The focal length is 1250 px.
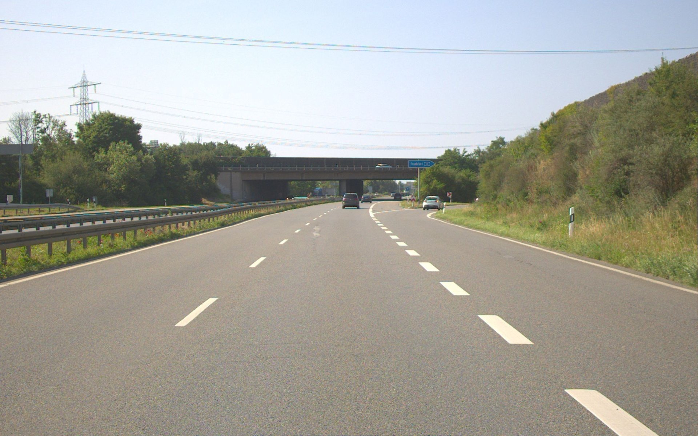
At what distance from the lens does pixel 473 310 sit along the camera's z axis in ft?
53.7

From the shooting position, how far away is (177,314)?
15.3 meters

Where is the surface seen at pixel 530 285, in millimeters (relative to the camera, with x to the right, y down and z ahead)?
(3089, 1193, 20962)

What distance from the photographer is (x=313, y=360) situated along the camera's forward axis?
11.3m

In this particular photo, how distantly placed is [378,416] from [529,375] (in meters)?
2.44

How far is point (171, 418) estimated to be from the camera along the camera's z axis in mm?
8276

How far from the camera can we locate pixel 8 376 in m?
10.0

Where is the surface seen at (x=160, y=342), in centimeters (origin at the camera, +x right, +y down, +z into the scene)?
(-186, 128, 1243)

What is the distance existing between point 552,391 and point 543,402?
54cm

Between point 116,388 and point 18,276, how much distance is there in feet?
42.9

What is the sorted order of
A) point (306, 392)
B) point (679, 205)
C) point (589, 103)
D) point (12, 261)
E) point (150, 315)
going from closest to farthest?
point (306, 392) → point (150, 315) → point (12, 261) → point (679, 205) → point (589, 103)

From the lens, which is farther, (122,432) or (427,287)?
(427,287)

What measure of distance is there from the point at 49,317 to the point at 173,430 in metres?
7.36

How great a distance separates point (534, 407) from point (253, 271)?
599 inches

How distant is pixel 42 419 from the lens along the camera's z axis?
8.23 m

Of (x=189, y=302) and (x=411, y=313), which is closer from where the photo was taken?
(x=411, y=313)

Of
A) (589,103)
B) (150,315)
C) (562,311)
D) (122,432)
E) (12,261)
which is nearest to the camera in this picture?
(122,432)

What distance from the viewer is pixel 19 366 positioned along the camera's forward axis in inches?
419

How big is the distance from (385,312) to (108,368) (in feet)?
19.4

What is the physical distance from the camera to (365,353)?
39.5 feet

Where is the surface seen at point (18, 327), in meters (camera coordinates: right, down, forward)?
(-3.62, 1.25, 13.74)

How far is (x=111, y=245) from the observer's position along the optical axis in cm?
3328
